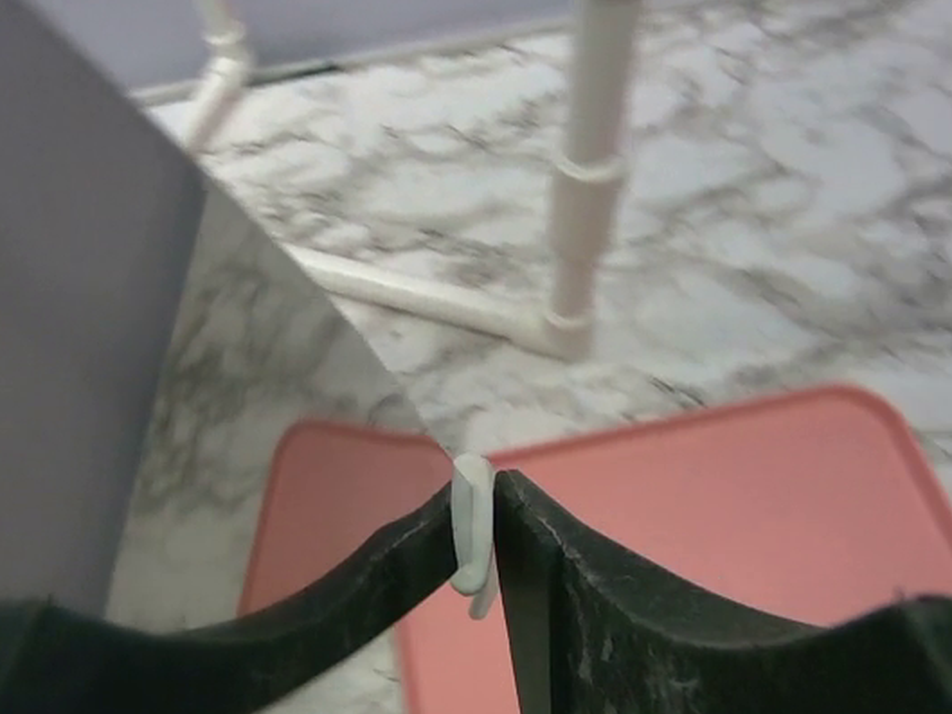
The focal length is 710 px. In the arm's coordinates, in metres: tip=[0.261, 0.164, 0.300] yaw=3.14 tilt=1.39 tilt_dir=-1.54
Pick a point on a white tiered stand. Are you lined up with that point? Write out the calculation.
White tiered stand: at (589, 177)
Spot straight below the gripper: (490, 678)
Gap right in the image: about 0.075 m
Gap up in the image: about 0.180 m
Image right, in the arm's axes = (cos(yaw), sin(yaw)) = (cos(3.14), sin(3.14)) = (-1.000, 0.002)
Image up, in the arm's axes = (-sin(yaw), cos(yaw)) = (-0.002, -1.000)
Move = gap right * image right + gap up * image up = 0.075 * (-1.000, 0.002) + 0.180 * (-0.002, -1.000) = (-0.075, -0.180) m
Goal = tip + move = (0.261, 0.164) + (-0.075, -0.180) = (0.186, -0.016) m
Length of the move = sqrt((-0.075)^2 + (-0.180)^2) = 0.195 m
Lined up (within 0.02 m)? 0.195 >= 0.02, so no
